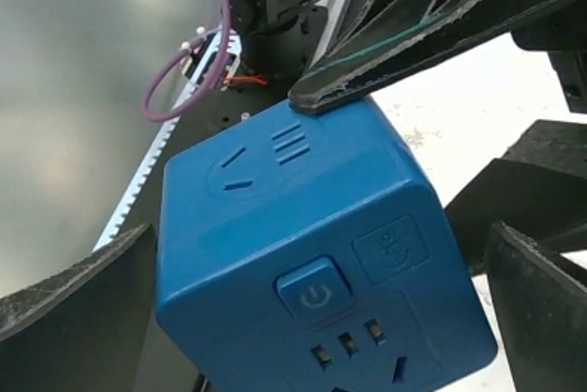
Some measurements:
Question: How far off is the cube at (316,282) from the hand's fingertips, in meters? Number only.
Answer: 0.04

